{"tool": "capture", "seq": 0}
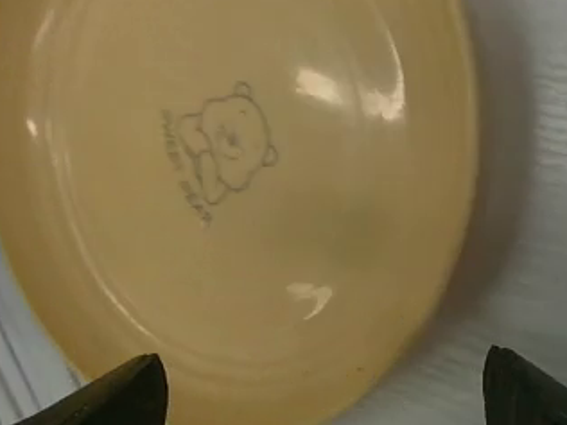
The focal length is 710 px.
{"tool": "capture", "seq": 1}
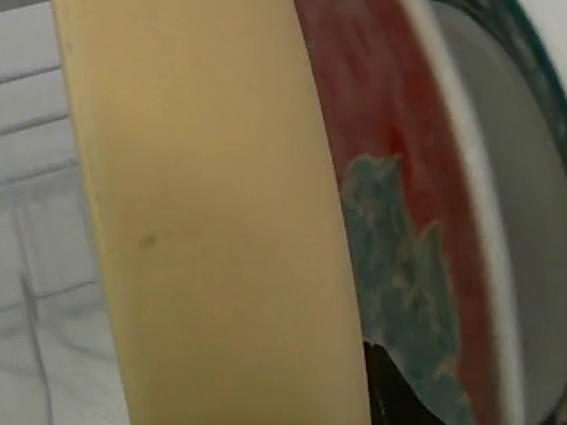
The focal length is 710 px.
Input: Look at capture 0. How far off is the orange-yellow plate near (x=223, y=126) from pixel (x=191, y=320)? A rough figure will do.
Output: About 7 centimeters
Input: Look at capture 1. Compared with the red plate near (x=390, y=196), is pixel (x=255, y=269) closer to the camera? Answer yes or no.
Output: Yes
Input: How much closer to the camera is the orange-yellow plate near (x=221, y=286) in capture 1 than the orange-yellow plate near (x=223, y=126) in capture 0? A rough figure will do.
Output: 18 centimeters
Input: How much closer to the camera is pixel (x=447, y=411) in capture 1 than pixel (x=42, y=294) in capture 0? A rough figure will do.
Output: 12 centimeters
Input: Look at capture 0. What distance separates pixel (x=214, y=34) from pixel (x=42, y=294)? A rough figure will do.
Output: About 13 centimeters
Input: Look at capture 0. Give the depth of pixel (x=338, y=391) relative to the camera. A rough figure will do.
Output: About 21 centimeters
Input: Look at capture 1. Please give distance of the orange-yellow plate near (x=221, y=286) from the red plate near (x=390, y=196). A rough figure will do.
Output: About 12 centimeters
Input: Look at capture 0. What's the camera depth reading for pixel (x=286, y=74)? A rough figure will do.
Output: About 23 centimeters
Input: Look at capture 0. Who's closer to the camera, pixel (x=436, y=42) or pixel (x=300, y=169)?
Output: Pixel (x=436, y=42)
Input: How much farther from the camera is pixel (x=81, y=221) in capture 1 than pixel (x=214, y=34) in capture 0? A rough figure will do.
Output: 11 centimeters
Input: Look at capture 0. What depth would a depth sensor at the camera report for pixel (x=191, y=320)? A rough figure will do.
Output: About 26 centimeters
